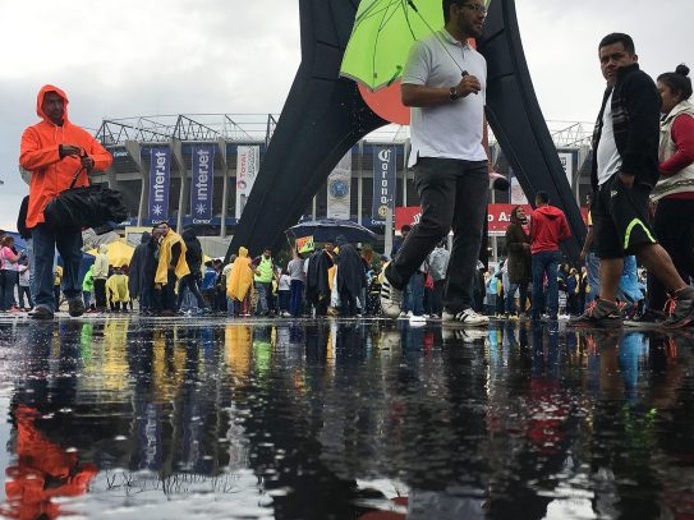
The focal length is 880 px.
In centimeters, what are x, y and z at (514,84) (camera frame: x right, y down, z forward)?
(438, -458, 2267)

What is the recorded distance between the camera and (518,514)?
0.77 metres

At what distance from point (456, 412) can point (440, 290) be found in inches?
536

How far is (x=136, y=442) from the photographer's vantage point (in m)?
1.17

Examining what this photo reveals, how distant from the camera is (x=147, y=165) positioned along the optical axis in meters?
54.6

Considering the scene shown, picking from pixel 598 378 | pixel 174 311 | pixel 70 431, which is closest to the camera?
pixel 70 431

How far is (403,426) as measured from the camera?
1.31 meters

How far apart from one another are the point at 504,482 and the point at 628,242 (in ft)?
11.7

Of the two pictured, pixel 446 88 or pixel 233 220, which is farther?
pixel 233 220

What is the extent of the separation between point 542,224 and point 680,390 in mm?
8175

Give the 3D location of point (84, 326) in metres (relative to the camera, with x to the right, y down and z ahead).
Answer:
(-1.54, 0.39, 5.23)

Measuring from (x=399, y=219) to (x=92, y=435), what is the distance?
28868 mm

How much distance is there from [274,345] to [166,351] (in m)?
0.55

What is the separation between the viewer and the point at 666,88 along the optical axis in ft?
16.8

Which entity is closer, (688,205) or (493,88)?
(688,205)

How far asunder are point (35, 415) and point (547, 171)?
22.0 m

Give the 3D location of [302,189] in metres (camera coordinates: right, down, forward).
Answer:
(-1.13, -1.79, 22.30)

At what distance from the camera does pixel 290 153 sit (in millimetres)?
22224

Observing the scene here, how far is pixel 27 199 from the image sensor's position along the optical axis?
20.0 ft

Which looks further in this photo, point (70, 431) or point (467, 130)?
point (467, 130)

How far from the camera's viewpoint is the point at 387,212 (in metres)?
47.9

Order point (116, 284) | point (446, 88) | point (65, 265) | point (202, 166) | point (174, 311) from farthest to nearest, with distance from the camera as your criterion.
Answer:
point (202, 166) > point (116, 284) > point (174, 311) > point (65, 265) > point (446, 88)

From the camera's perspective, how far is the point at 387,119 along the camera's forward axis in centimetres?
2371
